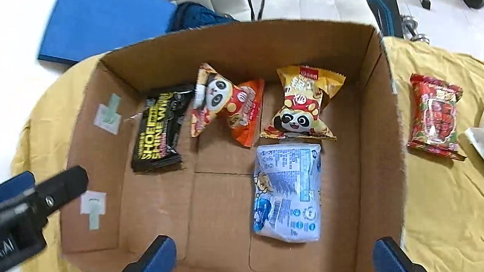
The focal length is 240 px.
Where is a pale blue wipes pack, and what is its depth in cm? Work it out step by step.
Pixel: (287, 194)
Endpoints: (286, 242), (287, 144)
Apparent span = √((287 - 286)² + (242 - 144)²) = 98 px
True span ≈ 9.3 cm
Depth = focal length × true span / apparent span = 240 × 9.3 / 98 = 22.8 cm
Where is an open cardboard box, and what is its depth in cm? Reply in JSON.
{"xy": [388, 155], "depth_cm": 17.5}
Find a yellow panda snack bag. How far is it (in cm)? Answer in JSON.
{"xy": [301, 105], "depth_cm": 22.8}
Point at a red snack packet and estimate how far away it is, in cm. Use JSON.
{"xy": [436, 116], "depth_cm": 24.1}
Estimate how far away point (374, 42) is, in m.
0.183
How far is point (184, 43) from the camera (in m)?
0.219
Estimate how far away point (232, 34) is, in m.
0.208
